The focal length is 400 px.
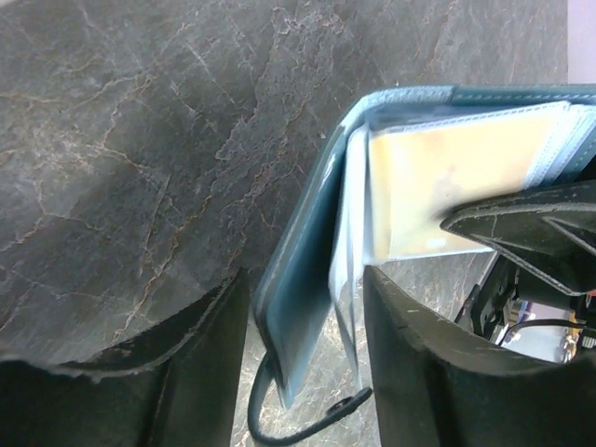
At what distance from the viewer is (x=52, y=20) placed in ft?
0.366

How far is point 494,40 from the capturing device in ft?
1.073

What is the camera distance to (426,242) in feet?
0.566

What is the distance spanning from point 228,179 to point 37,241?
0.223 feet

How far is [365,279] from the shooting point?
140 millimetres

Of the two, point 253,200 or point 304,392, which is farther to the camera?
point 304,392

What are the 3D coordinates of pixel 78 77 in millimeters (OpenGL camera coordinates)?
(-64, 42, -118)

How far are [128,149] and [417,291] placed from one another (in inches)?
8.88

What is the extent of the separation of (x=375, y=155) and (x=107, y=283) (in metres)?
0.095

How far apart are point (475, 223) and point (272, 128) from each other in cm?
9.1

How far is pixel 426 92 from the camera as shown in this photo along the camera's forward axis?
0.388 feet

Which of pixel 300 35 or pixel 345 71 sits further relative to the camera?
pixel 345 71

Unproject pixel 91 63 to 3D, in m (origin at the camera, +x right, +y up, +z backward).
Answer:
(-0.061, 0.047, -0.120)

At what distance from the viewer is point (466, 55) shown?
0.963ft

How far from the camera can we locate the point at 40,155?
11.4 centimetres

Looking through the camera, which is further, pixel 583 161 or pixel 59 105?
pixel 583 161

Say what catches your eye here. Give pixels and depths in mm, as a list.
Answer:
- tan-gold credit card (459, 177): 137 mm

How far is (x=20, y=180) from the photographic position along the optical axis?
0.366 feet
